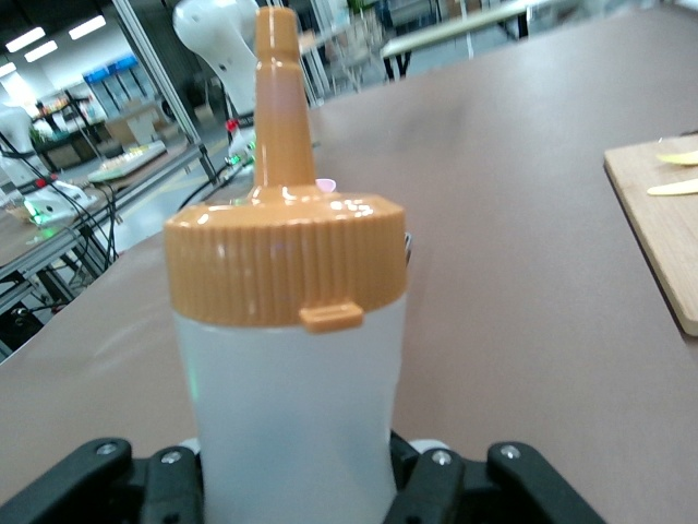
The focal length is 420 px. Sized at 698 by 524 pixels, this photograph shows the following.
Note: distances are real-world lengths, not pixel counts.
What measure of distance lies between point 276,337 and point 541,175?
23.85 inches

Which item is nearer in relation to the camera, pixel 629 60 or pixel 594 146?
pixel 594 146

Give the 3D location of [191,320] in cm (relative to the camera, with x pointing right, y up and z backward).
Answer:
(-3.1, -1.1, -8.1)

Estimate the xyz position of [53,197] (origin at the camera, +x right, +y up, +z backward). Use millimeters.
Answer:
(-1040, 233, -1461)

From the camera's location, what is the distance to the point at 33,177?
56.73 inches

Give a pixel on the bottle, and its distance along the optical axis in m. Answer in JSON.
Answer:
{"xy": [290, 359], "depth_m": 0.078}

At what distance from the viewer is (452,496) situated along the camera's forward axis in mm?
97

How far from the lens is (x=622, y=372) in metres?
0.31

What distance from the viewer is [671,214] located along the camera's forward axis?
0.41m

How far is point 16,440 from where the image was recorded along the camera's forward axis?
479 millimetres

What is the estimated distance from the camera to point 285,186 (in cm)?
9.1

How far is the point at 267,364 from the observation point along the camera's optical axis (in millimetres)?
78

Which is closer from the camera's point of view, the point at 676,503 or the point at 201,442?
the point at 201,442

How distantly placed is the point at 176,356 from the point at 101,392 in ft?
0.31

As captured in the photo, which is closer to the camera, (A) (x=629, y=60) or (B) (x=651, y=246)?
(B) (x=651, y=246)

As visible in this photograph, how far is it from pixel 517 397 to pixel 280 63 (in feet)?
0.99

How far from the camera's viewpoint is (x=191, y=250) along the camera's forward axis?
79 millimetres

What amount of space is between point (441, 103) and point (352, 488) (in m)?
1.13
